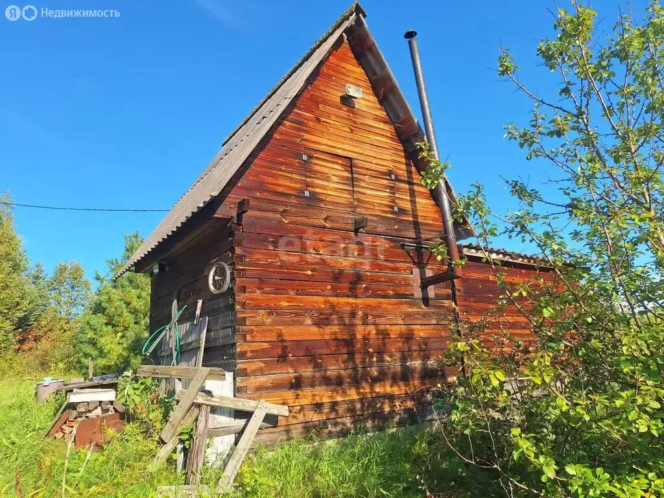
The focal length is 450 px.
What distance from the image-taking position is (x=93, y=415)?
7.62 metres

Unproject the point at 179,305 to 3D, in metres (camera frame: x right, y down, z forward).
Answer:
(-3.10, 1.15, 9.06)

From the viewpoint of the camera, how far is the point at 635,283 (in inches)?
149

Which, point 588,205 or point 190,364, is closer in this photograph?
point 588,205

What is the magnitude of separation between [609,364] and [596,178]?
1.86 metres

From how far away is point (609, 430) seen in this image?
130 inches

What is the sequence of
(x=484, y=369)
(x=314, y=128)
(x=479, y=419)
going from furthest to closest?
1. (x=314, y=128)
2. (x=479, y=419)
3. (x=484, y=369)

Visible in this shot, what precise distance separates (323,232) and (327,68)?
3.59 m

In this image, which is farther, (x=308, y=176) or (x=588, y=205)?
(x=308, y=176)

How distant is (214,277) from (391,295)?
3286 mm

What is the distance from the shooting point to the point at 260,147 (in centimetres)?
774

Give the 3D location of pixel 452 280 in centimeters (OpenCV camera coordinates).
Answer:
(255, 67, 944)

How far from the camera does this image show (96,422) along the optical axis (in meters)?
7.37

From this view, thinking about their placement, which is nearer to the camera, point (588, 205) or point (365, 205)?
point (588, 205)

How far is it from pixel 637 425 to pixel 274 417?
479 centimetres

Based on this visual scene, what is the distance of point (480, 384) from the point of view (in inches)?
163

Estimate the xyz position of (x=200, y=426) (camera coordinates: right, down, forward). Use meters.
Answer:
(-1.71, 2.30, 5.77)

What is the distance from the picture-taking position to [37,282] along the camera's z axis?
3753 cm

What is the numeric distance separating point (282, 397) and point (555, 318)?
4146 mm

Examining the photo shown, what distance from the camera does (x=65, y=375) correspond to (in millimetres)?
21844

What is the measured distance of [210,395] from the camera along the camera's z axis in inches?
243

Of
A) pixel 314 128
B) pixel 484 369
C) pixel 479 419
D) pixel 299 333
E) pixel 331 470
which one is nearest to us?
pixel 484 369

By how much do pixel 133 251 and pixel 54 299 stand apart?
925 inches
